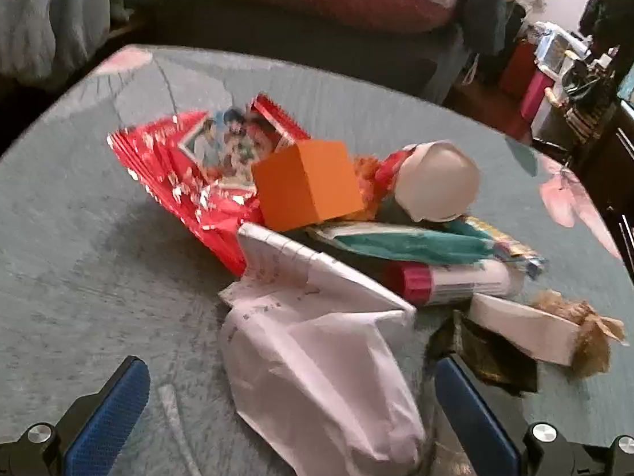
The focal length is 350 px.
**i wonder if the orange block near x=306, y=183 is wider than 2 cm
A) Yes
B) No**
A) Yes

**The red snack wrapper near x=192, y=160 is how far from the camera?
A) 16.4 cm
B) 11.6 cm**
A) 16.4 cm

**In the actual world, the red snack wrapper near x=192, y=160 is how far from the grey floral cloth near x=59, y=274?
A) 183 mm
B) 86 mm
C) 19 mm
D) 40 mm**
B) 86 mm

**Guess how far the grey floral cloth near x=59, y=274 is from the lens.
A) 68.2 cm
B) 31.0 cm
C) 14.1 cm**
C) 14.1 cm

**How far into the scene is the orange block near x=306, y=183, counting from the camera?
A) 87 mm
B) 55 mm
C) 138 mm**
C) 138 mm

